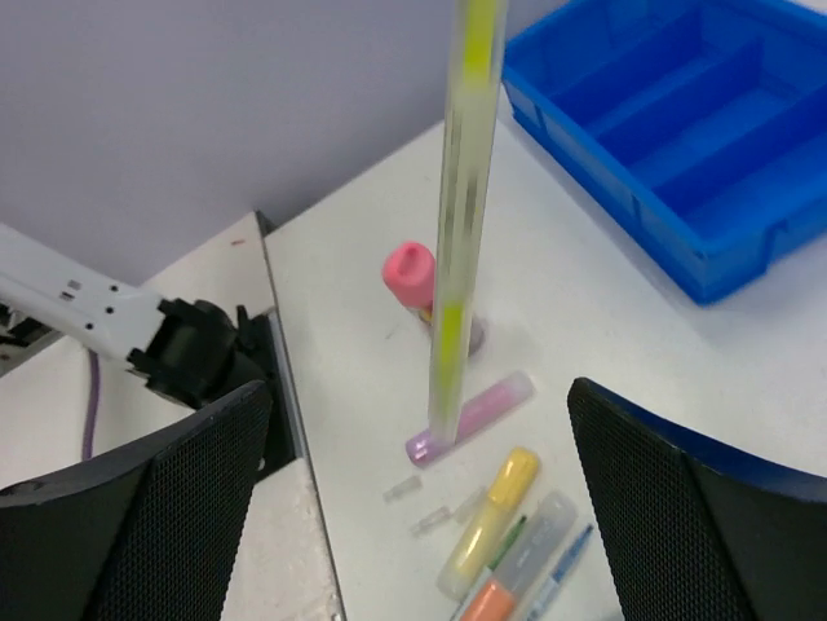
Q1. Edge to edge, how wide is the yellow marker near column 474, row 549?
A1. About 0.024 metres

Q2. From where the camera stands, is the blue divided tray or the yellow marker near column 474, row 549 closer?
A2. The yellow marker

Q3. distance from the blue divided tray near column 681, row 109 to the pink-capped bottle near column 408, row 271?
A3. About 0.304 metres

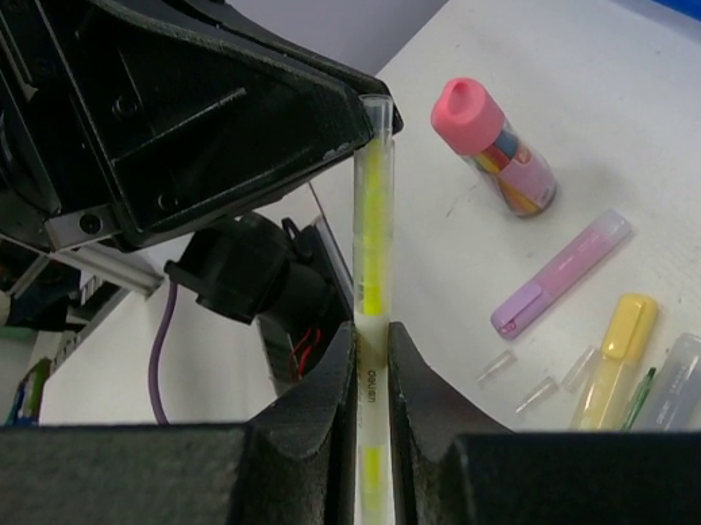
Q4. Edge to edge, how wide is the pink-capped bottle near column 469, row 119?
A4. About 0.034 metres

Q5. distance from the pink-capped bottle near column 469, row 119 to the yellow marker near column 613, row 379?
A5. About 0.184 metres

